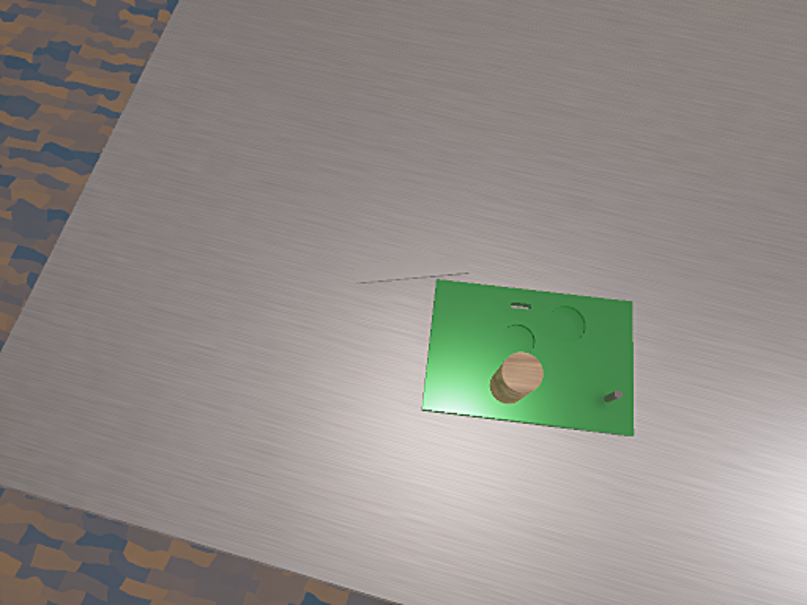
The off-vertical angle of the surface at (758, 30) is 90°.
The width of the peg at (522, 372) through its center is 0.029 m.
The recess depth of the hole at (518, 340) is 0.005 m.
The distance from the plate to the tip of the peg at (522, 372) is 0.059 m.
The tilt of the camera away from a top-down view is 18°.
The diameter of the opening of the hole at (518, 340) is 0.028 m.
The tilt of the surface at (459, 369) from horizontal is 0°.
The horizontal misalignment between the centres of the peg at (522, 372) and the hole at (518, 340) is 0.040 m.
